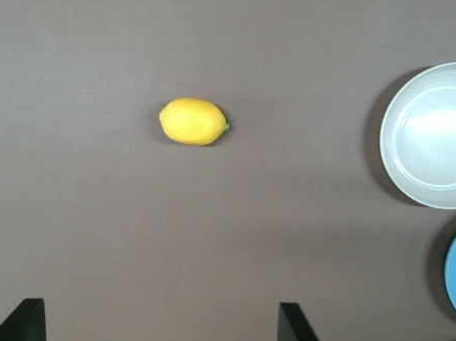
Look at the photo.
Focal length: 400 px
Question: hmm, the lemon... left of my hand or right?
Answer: Looks like right.

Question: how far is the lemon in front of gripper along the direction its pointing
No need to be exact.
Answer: That'd be 36 centimetres.

